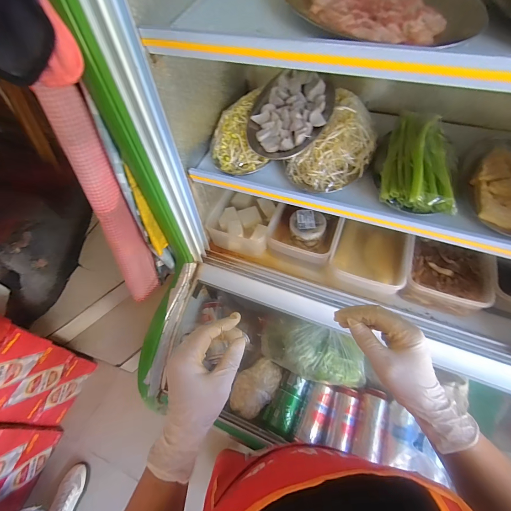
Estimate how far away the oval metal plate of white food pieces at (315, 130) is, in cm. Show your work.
Edge pixels: (250, 115), (330, 115)
Physical size ≈ 16.5 cm
Apparent size = 330 - 250 = 80 px
Focal length ≈ 280 px
Depth = focal length · physical size / apparent size = 280 · 16.5 / 80 = 57.8 cm
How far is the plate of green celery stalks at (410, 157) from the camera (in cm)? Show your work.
Edge pixels: (413, 113), (414, 213)
Physical size ≈ 19.0 cm
Apparent size = √((414 - 413)² + (213 - 113)²) = 100 px
Depth = focal length · physical size / apparent size = 280 · 19.0 / 100 = 53.2 cm
